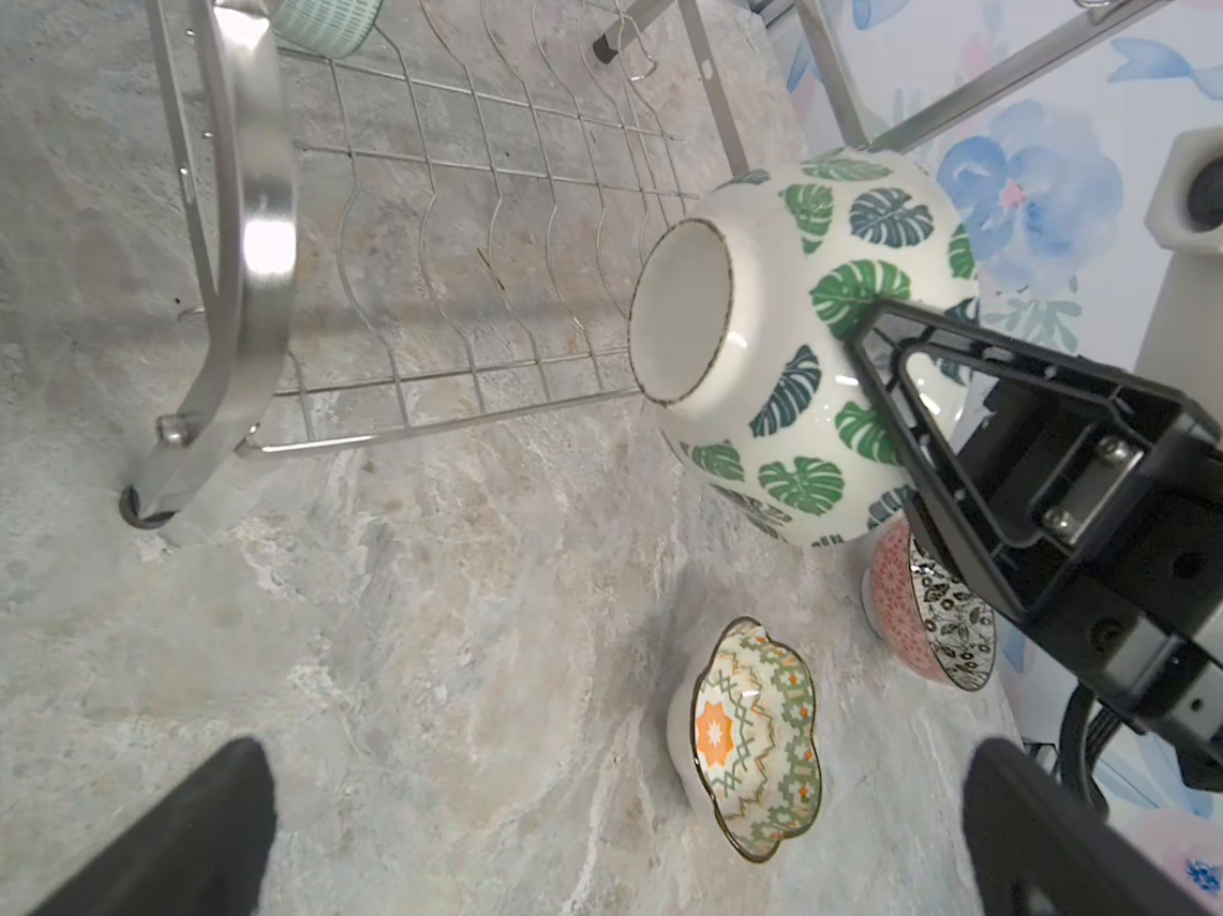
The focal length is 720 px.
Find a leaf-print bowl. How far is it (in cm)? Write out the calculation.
Pixel: (839, 231)
Endpoints: (735, 505), (854, 151)
Size in pixels = sqrt((854 - 735)^2 + (505 - 151)^2) = 373 px
Actual size ≈ 10.5 cm
Distance = focal length * actual size / size in pixels = 720 * 10.5 / 373 = 20.3 cm
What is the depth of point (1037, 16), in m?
0.619
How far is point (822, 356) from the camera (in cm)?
18.6
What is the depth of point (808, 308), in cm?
18.7
